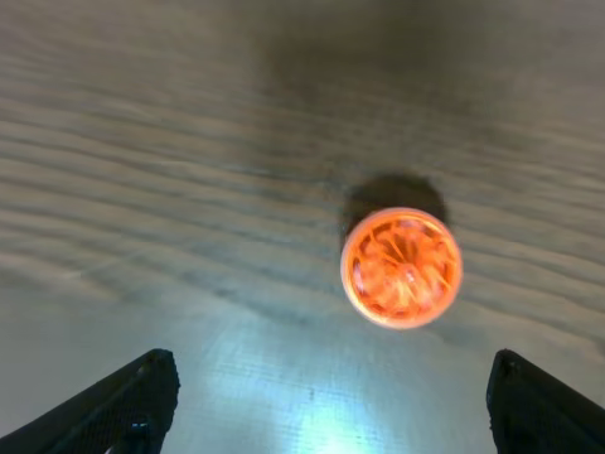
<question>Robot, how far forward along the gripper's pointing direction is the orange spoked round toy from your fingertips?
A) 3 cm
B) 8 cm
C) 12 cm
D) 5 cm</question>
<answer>B) 8 cm</answer>
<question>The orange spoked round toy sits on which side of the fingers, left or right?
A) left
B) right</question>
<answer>B) right</answer>
